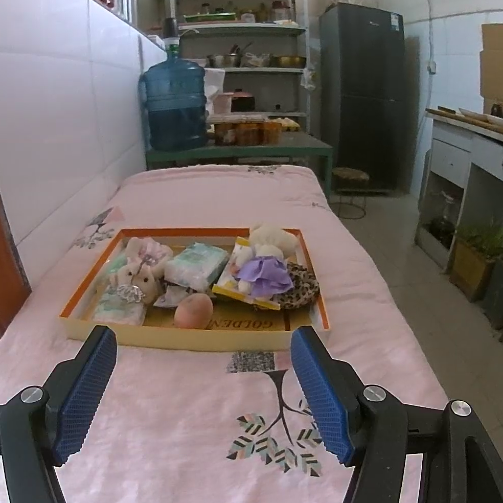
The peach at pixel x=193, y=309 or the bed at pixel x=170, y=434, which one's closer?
The bed is the nearer one.
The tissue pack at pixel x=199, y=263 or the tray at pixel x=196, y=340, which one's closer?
The tray is the nearer one.
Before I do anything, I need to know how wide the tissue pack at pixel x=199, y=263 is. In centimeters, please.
Roughly 6.1 cm.
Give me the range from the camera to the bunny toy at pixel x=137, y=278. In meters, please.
I'd estimate 0.355 m.
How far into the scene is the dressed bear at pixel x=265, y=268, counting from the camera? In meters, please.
About 0.337 m.
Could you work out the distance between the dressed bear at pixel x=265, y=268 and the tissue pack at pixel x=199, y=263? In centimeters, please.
Somewhere around 7.9 cm.
